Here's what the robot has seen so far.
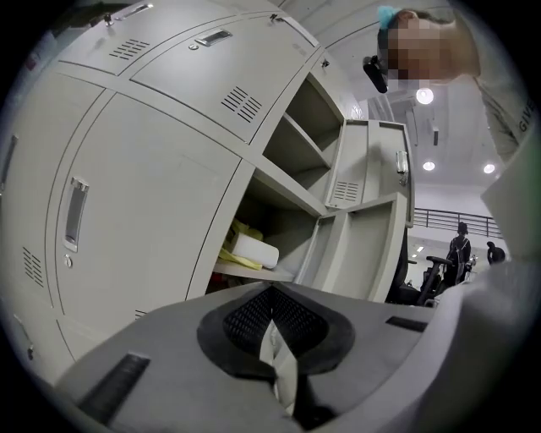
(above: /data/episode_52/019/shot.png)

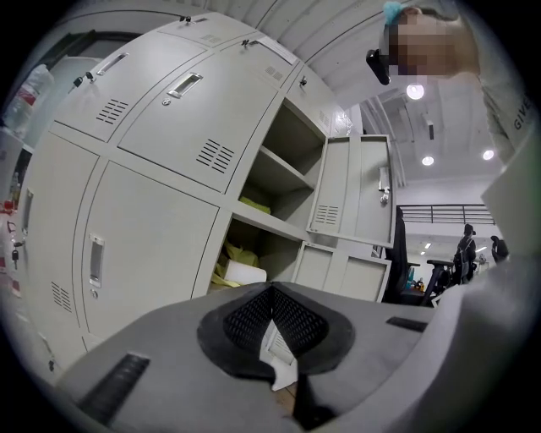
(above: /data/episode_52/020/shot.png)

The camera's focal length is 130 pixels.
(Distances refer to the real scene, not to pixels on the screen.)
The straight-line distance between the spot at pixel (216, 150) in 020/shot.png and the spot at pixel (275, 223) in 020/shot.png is 23 centimeters.
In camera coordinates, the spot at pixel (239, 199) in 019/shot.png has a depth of 22 centimeters.
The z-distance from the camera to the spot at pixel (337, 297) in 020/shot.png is 8 centimeters.
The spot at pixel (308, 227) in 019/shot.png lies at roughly 45 centimeters from the camera.
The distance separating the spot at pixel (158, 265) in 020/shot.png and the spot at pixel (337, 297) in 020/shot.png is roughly 30 centimeters.
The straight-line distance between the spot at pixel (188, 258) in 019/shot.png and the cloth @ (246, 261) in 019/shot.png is 16 centimeters.
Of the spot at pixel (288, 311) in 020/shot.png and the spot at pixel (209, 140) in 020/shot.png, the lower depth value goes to the spot at pixel (288, 311) in 020/shot.png.
